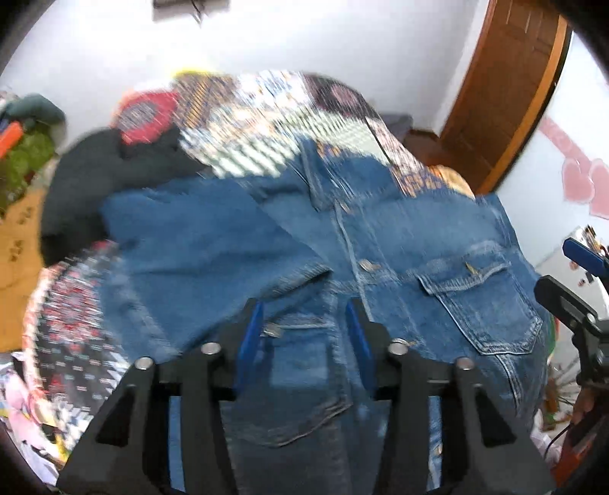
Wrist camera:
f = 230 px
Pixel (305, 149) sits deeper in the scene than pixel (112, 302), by one hundred fifty-one millimetres.
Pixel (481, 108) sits one thousand two hundred thirty-two millimetres from the camera.
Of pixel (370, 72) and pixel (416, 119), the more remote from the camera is pixel (416, 119).
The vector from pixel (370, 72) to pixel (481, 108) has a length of nine hundred eighty-five millimetres.
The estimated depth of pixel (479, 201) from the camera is three hundred twenty-one millimetres.
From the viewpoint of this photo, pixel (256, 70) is one thousand forty-seven millimetres away.
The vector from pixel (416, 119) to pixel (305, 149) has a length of one thousand nine hundred ninety-three millimetres.
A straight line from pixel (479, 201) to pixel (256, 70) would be one thousand three hundred nineteen millimetres long.
